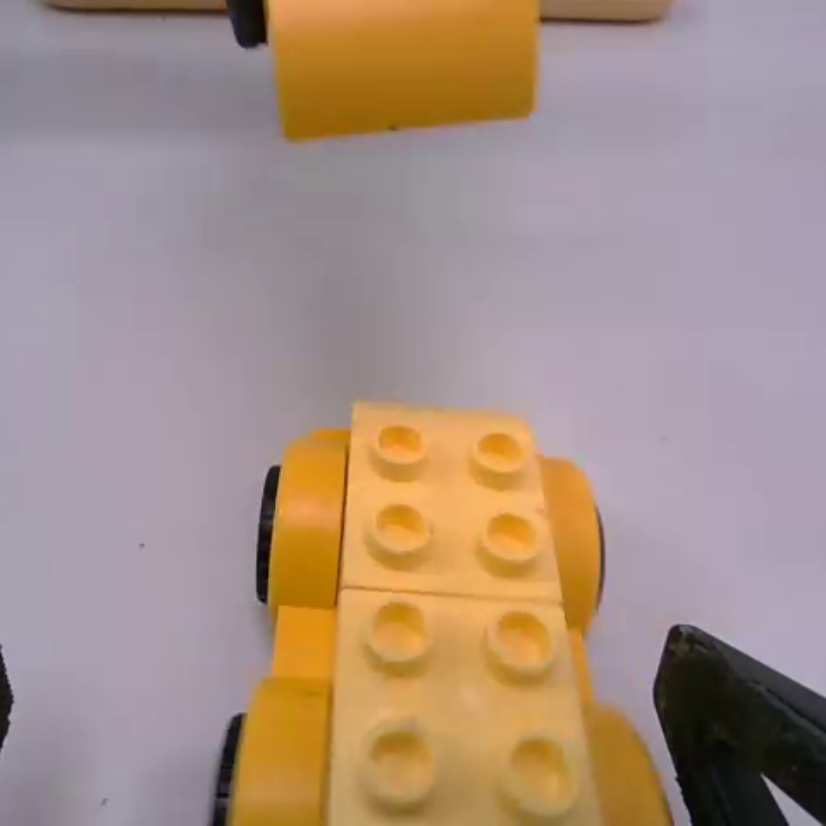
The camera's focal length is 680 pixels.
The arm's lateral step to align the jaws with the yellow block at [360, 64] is 0.3 cm right.
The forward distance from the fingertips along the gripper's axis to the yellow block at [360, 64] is 2.2 cm.
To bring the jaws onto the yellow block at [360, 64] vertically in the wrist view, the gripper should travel 7.6 cm up.
